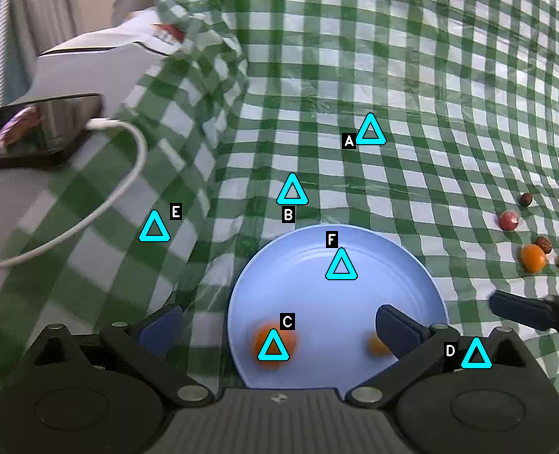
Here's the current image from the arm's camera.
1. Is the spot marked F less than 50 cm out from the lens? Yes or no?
yes
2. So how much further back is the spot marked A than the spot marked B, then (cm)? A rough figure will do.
9 cm
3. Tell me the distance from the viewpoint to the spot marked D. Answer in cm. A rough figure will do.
7 cm
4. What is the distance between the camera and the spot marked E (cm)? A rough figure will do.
21 cm
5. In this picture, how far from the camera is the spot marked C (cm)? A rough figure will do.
21 cm
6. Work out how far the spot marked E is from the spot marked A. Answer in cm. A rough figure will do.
37 cm
